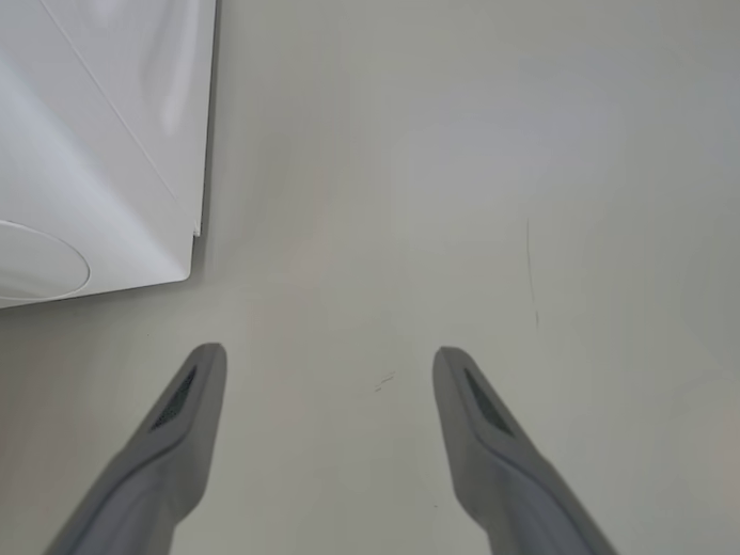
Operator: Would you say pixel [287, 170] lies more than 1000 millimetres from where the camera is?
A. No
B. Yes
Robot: A.
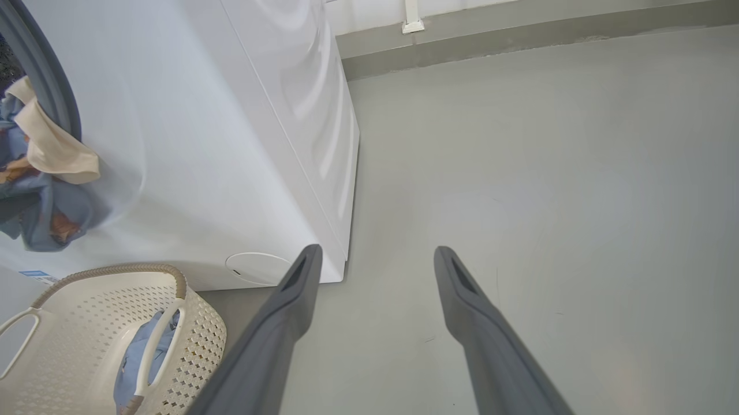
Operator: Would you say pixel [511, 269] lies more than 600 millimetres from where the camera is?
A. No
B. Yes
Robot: A.
